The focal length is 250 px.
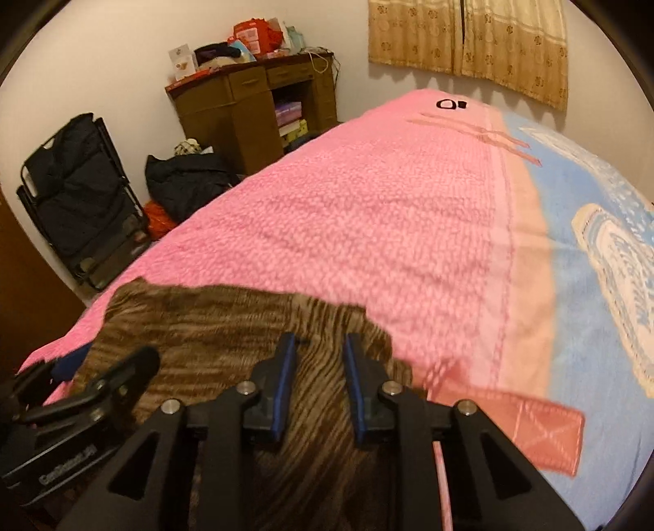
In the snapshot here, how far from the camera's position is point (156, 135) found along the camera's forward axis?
1115 mm

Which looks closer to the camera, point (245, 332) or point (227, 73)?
point (245, 332)

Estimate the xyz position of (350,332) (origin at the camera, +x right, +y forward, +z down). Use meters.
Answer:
(0.015, 0.114, 0.025)

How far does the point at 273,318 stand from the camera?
126 millimetres

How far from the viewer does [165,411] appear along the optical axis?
0.06 metres

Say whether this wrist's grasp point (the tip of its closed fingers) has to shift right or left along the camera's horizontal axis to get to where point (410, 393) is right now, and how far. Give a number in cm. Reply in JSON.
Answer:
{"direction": "right", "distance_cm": 2.9}

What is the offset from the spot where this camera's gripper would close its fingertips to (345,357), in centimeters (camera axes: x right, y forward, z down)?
(1.0, -2.7, -0.4)

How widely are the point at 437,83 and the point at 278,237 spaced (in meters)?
1.92

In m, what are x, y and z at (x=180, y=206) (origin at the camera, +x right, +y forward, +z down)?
(-0.733, 1.145, -0.385)

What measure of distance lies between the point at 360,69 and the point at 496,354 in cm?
213.2

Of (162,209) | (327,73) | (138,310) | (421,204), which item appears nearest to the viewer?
(138,310)

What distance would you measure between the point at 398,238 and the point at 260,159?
1413 millimetres

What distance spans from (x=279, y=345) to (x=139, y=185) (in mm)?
1632

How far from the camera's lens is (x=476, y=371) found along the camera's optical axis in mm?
97

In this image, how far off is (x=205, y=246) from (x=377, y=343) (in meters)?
0.14

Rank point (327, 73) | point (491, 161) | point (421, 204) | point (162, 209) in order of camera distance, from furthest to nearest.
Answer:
point (327, 73), point (162, 209), point (491, 161), point (421, 204)

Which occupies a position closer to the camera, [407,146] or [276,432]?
[276,432]

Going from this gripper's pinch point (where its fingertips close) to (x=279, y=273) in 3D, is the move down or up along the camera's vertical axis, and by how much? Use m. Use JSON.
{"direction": "up", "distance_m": 0.040}

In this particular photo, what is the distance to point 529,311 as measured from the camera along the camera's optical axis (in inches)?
4.35

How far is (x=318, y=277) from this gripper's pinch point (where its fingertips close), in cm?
3.9

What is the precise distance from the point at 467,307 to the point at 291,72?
1715mm

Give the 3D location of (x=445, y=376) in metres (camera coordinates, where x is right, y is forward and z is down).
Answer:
(0.058, 0.098, 0.045)

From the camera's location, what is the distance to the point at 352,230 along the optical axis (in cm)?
16.5

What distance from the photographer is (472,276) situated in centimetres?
13.1

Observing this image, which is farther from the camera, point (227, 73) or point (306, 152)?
point (227, 73)

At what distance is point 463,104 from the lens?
20.68 inches

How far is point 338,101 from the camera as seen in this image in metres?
1.73
